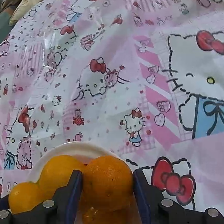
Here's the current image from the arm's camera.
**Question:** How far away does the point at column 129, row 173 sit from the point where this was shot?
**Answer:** 10.7 cm

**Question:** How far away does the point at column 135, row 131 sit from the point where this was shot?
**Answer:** 15.8 cm

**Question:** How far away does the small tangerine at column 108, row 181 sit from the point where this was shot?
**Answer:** 9.9 cm

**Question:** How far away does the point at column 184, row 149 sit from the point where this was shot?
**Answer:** 12.6 cm

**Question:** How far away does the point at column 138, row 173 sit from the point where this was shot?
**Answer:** 10.5 cm

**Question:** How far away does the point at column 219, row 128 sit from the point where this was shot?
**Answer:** 11.5 cm

